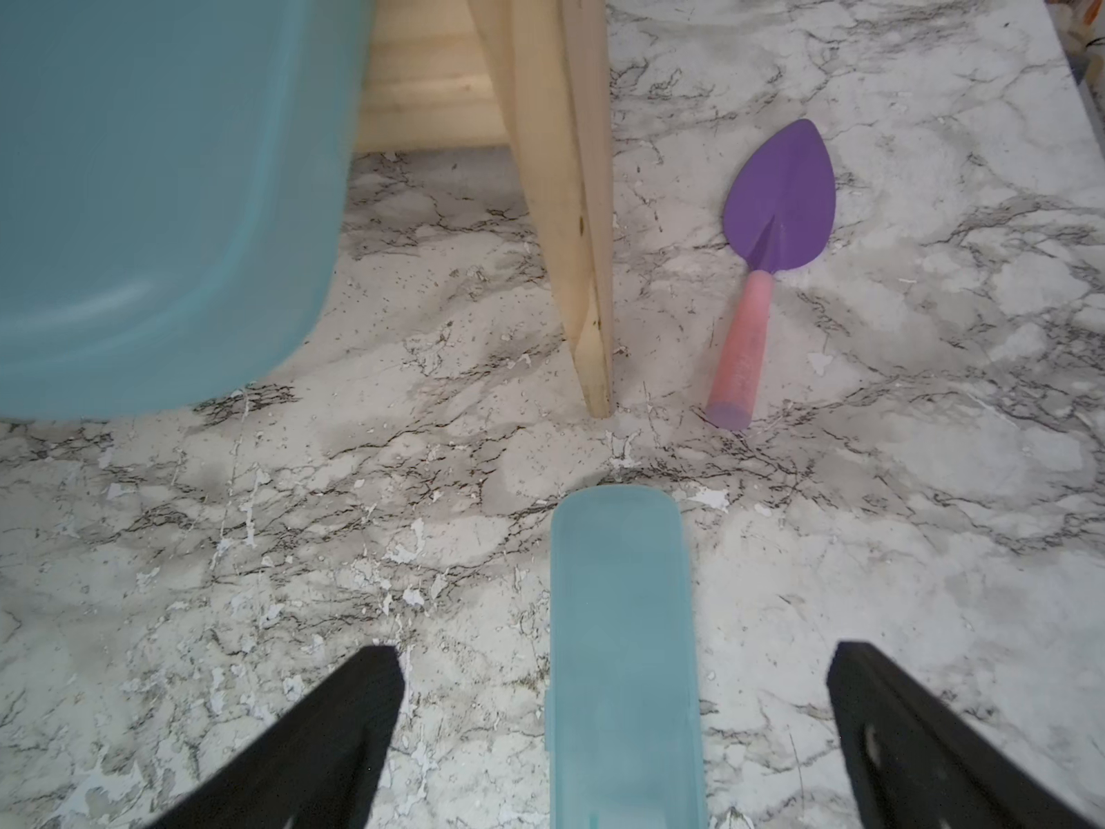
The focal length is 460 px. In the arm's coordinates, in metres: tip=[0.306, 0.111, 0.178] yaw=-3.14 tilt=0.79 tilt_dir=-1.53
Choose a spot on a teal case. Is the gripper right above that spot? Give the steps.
Teal case: pixel (621, 647)
Where the gripper would land: (613, 618)
Error right in the picture ≈ 0.004 m
Error up in the picture ≈ -0.013 m
Picture right, in the arm's axes = (cos(yaw), sin(yaw)) = (cos(-3.14), sin(-3.14)) = (-1.000, -0.002)
Picture up, in the arm's axes = (-sin(yaw), cos(yaw)) = (0.002, -1.000)
Move = error right × picture right + error up × picture up = 0.004 × (-1.000, -0.002) + (-0.013) × (0.002, -1.000) = (-0.004, 0.013) m
Goal = tip + move = (0.306, 0.111) + (-0.004, 0.013) = (0.302, 0.124) m
Length of the move = √((-0.004)² + 0.013²) = 0.014 m
Lined up (within 0.02 m)? 0.014 < 0.02, so yes
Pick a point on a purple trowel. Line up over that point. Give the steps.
Purple trowel: pixel (782, 200)
Where the gripper would land: (613, 618)
Error right in the picture ≈ 0.115 m
Error up in the picture ≈ 0.250 m
Picture right, in the arm's axes = (cos(yaw), sin(yaw)) = (cos(-3.14), sin(-3.14)) = (-1.000, -0.002)
Picture up, in the arm's axes = (-sin(yaw), cos(yaw)) = (0.002, -1.000)
Move = error right × picture right + error up × picture up = 0.115 × (-1.000, -0.002) + 0.250 × (0.002, -1.000) = (-0.115, -0.250) m
Goal = tip + move = (0.306, 0.111) + (-0.115, -0.250) = (0.191, -0.139) m
Length of the move = √((-0.115)² + (-0.250)²) = 0.275 m
Lined up to begin with (within 0.02 m)? 0.275 ≥ 0.02, so no
